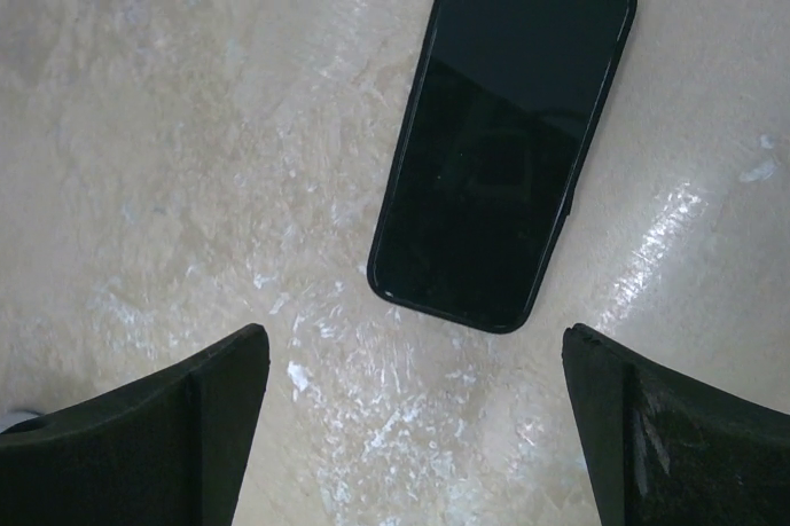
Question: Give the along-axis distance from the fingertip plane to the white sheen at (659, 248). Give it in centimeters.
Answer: 6.3 centimeters

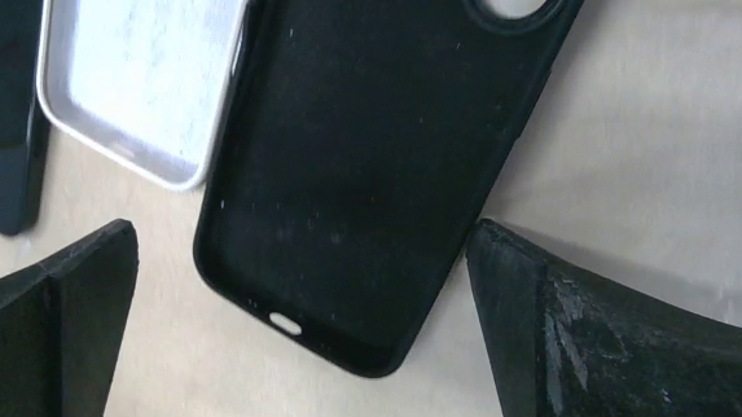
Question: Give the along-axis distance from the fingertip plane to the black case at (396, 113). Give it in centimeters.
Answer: 2.5 centimeters

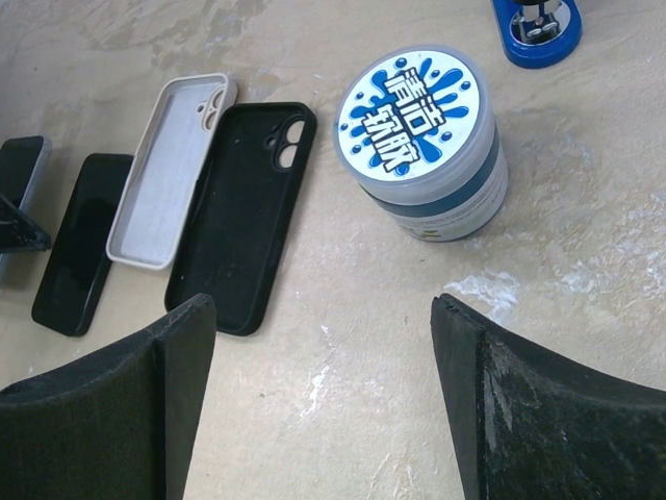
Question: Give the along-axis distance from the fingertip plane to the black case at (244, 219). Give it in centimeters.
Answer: 11.8 centimeters

